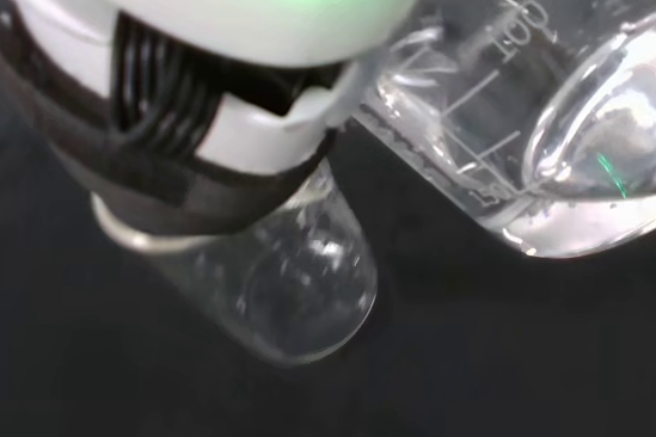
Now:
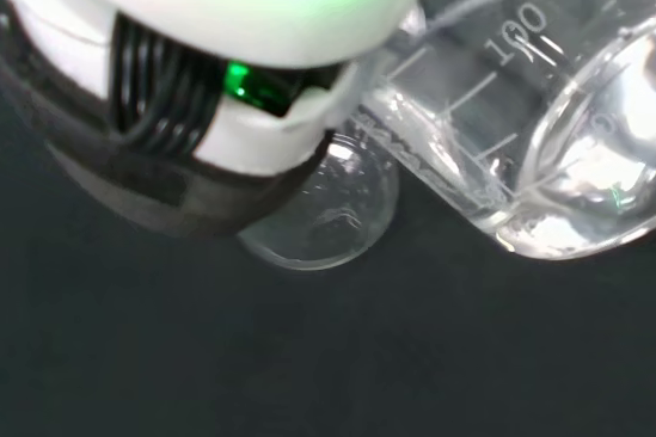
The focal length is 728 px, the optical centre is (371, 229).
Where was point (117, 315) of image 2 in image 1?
[133, 422]
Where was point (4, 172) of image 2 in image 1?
[37, 298]
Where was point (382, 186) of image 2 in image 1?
[364, 281]
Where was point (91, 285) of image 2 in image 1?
[110, 396]
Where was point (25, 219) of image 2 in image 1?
[55, 339]
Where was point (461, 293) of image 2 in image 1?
[439, 376]
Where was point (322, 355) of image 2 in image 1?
out of view
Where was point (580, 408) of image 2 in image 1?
out of view
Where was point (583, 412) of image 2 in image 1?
out of view
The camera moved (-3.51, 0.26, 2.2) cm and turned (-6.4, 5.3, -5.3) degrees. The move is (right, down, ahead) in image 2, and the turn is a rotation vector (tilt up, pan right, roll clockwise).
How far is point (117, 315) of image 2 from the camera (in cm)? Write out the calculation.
Same point in image 1: (133, 422)
Lens distortion: small
Without the rotation = (133, 422) rotated by (6.4, -5.3, 5.3) degrees = (49, 316)
Shift in x = 49 - 117 = -68 px
Pixels from centre = 49 - 371 = -322 px
Depth = (focal length * move right - pixels from centre * move ahead) / shift = (728 * (-3.51) - (-322) * 2.2) / (-68) = (-2555.28 - (-708.4)) / (-68) = -1846.88 / (-68) = 27.2 cm
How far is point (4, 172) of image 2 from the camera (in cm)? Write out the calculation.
Same point in image 1: (37, 298)
Lens distortion: small
Without the rotation = (37, 298) rotated by (6.4, -5.3, 5.3) degrees = (-49, 182)
Shift in x = -49 - 4 = -53 px
Pixels from centre = -49 - 371 = -420 px
Depth = (focal length * move right - pixels from centre * move ahead) / shift = (728 * (-3.51) - (-420) * 2.2) / (-53) = (-2555.28 - (-924)) / (-53) = -1631.28 / (-53) = 30.8 cm
